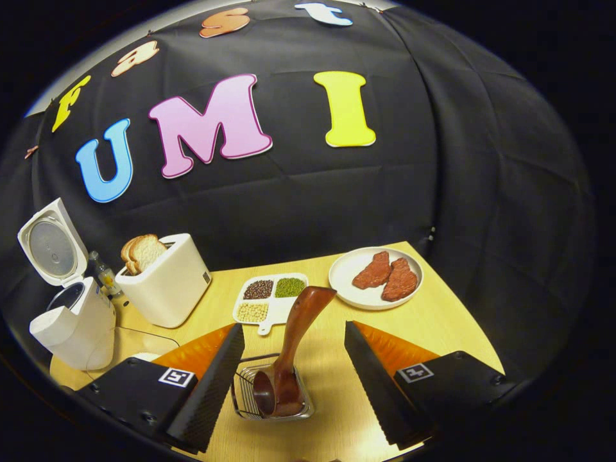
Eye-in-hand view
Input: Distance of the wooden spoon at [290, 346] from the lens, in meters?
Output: 0.165
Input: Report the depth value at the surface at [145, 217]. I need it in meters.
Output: 0.532
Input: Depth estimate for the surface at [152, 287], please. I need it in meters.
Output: 0.294
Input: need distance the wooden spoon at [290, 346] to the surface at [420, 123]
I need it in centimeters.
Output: 79.3
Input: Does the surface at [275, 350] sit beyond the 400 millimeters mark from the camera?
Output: no
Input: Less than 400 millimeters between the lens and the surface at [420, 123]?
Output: no
